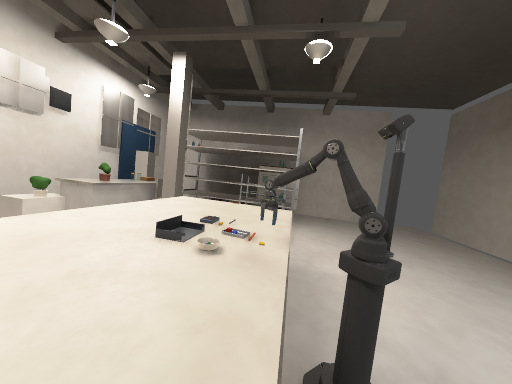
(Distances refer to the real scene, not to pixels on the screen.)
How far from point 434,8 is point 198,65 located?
18.178 feet

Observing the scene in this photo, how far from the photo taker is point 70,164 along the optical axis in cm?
471.1

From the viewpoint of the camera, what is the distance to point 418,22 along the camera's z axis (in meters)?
3.741

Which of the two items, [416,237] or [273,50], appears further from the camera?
[416,237]

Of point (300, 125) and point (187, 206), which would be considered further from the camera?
point (300, 125)

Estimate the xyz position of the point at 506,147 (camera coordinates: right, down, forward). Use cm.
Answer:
(595.4, -105.8, 477.0)

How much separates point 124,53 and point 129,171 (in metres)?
3.159

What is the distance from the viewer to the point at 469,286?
2838 mm

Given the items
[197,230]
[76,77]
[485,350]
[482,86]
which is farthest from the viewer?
[482,86]

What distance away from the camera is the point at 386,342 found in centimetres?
159.8

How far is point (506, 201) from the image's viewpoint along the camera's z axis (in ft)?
15.163

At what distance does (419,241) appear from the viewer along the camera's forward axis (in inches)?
210.37

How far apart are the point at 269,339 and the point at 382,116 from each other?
847.3cm

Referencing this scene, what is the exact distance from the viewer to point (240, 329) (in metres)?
0.530

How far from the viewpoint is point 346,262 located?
1.007m

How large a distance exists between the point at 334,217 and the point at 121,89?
8.046 metres

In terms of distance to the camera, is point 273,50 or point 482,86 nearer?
point 273,50

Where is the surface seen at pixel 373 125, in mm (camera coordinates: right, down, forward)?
(4178, -2364, 7135)

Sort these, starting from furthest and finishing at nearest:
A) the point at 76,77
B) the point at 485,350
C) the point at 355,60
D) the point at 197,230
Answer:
the point at 76,77, the point at 355,60, the point at 485,350, the point at 197,230

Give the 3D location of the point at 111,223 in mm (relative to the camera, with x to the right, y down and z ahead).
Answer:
(-955, 208, 1327)

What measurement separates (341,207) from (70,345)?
25.887ft

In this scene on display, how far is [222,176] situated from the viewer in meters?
8.282

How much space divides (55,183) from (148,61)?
12.266 ft
